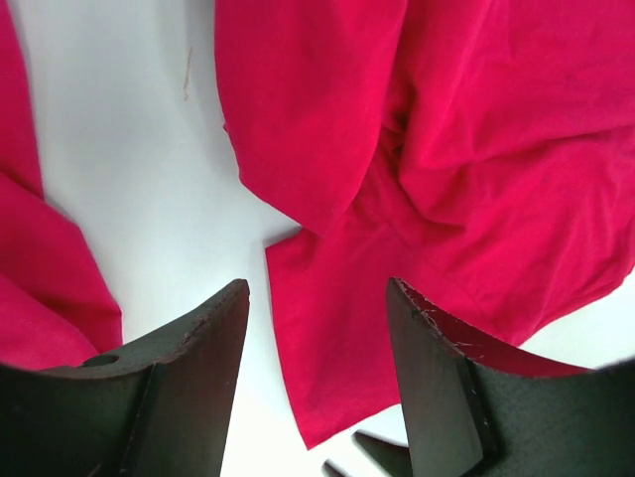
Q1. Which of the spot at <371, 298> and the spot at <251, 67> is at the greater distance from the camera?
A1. spot at <371, 298>

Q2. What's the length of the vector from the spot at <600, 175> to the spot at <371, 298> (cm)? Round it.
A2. 21

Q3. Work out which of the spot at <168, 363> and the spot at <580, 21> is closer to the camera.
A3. spot at <168, 363>

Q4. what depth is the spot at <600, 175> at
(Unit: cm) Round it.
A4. 30

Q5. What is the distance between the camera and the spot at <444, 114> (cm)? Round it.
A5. 20

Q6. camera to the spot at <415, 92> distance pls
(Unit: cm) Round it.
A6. 18

